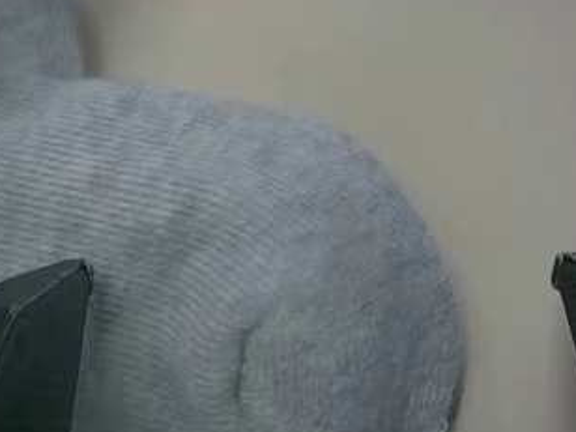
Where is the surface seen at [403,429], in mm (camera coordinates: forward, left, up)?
(97, -15, -28)

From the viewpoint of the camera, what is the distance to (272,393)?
3.64 inches

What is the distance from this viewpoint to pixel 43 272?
0.088m

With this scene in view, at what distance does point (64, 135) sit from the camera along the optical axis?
10.2cm

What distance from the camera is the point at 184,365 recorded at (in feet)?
0.313

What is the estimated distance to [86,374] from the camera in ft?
0.315

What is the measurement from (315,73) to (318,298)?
5.4 centimetres

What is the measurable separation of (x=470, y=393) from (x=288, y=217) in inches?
1.54

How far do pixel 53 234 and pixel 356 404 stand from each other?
0.046 metres

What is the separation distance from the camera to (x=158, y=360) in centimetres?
9.6

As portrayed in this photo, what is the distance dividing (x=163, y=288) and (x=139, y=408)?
0.016 meters

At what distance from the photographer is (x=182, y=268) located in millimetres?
97

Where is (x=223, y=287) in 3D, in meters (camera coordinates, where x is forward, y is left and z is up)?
(0.096, 0.009, -0.009)

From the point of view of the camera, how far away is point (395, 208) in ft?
0.339

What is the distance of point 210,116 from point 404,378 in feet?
0.146

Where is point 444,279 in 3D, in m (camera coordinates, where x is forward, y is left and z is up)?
(0.105, -0.022, -0.009)

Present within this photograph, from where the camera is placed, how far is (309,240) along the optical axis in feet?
0.319
